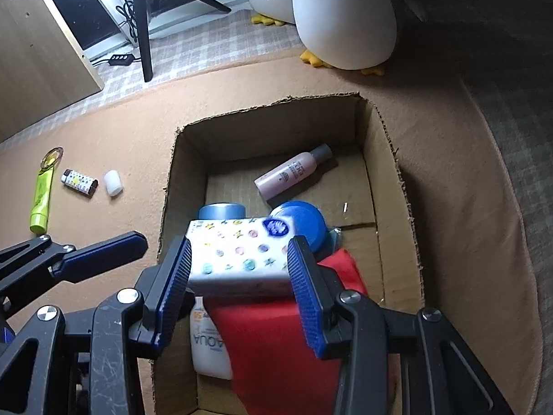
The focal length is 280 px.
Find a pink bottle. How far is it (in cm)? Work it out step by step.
Location: (303, 164)
Endpoints: (259, 191), (330, 149)
Apparent size = √((330 − 259)² + (191 − 149)²) = 82 px
Real size ≈ 7.3 cm
Distance from the camera = focal length × real size ÷ apparent size = 280 × 7.3 ÷ 82 = 24.9 cm
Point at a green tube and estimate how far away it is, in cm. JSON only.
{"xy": [41, 207], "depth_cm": 34.3}
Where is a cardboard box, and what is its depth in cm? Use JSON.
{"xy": [220, 153], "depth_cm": 27.8}
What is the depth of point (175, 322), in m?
0.081
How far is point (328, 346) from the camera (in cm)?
6.4
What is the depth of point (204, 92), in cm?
35.8
